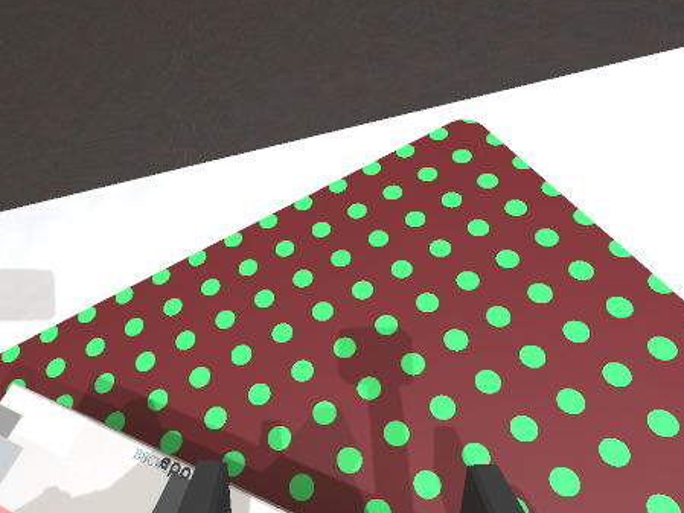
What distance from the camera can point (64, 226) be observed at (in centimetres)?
30.6

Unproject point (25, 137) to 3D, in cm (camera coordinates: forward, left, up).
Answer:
(154.5, 109.0, 40.3)

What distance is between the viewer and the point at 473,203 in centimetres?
27.4

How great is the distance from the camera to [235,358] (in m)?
0.236

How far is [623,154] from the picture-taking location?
282 millimetres

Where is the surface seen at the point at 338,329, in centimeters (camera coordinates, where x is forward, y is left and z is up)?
(23.9, 0.2, -3.9)

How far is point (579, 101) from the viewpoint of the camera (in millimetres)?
309

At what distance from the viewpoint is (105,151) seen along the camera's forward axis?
1448 millimetres

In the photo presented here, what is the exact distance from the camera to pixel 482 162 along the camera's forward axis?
29.0 cm

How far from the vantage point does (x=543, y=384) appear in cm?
21.3

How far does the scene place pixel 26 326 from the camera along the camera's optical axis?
0.263m

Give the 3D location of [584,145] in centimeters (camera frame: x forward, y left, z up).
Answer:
(28.9, -13.9, 6.3)
